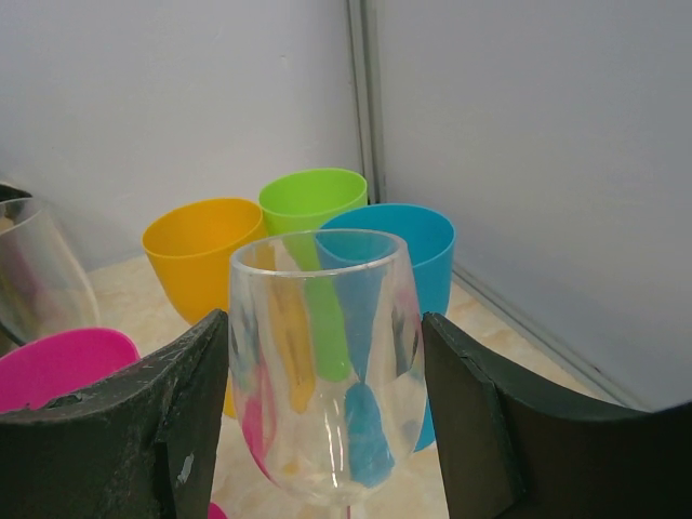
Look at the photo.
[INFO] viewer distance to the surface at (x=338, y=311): 116 mm
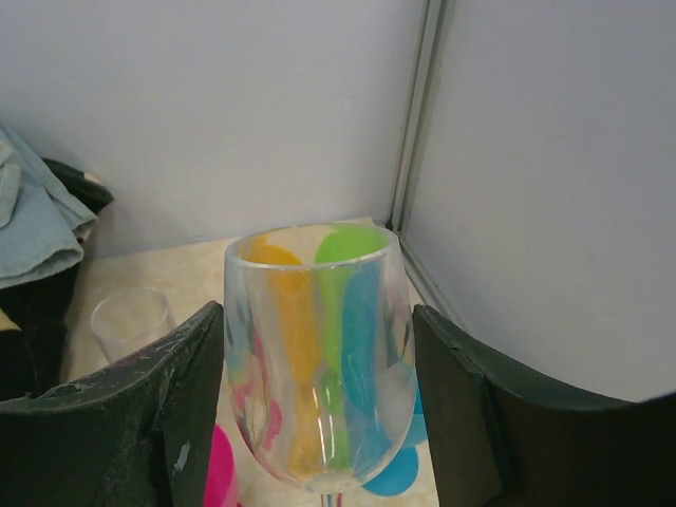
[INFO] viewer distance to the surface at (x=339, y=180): 698 mm
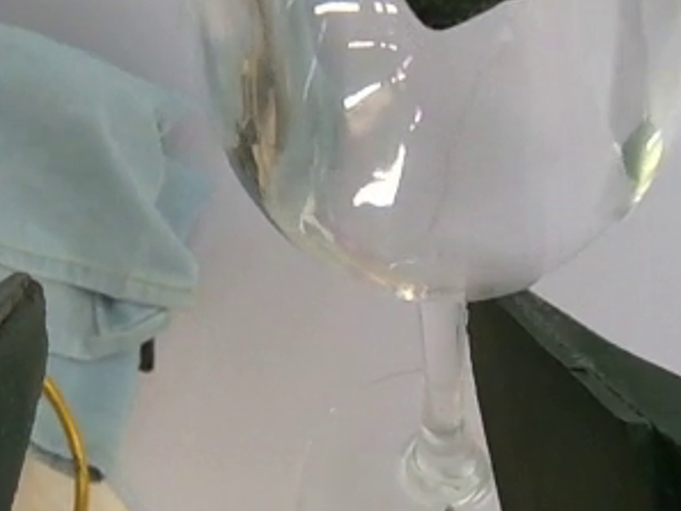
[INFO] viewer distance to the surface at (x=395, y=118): 97 mm
